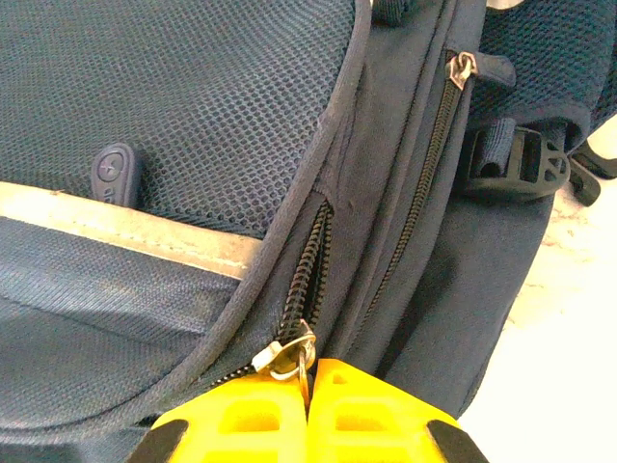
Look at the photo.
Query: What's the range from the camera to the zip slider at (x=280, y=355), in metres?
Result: 0.077
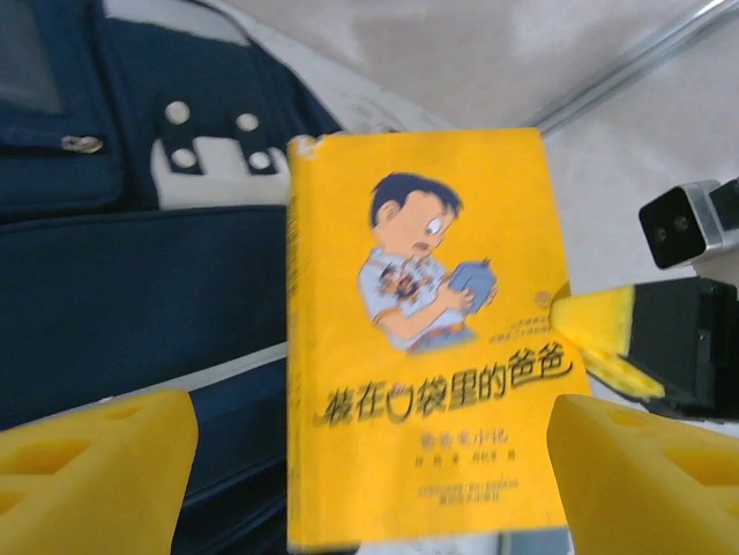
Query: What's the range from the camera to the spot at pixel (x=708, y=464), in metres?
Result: 0.070
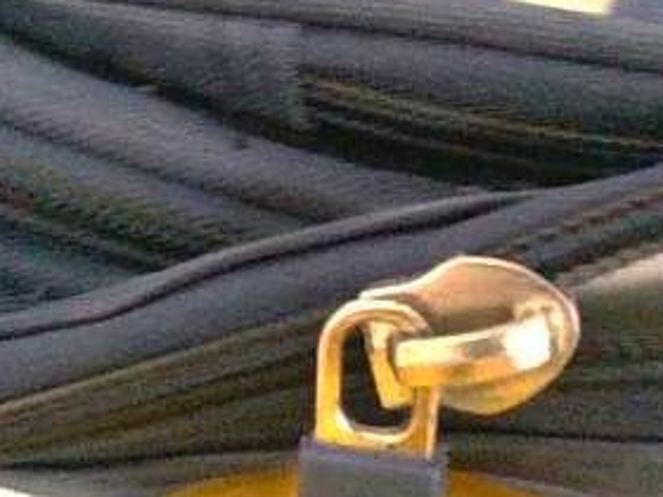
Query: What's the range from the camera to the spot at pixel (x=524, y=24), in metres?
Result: 0.081
